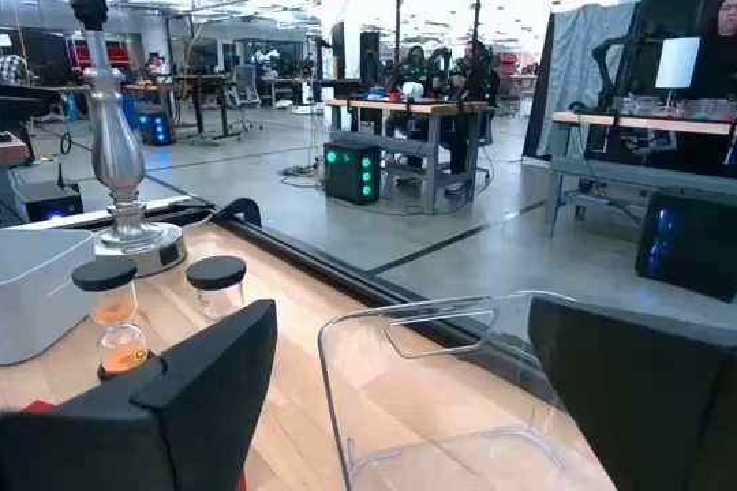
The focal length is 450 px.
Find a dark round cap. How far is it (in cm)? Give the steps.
Location: (214, 273)
Opposite edges: (186, 273), (244, 273)
Size in pixels = 244 - 186 = 58 px
Real size: about 4.6 cm
Depth = focal length * real size / size in pixels = 450 * 4.6 / 58 = 35.7 cm
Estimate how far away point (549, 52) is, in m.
5.146
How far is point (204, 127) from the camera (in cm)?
546.8
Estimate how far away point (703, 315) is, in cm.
207.2
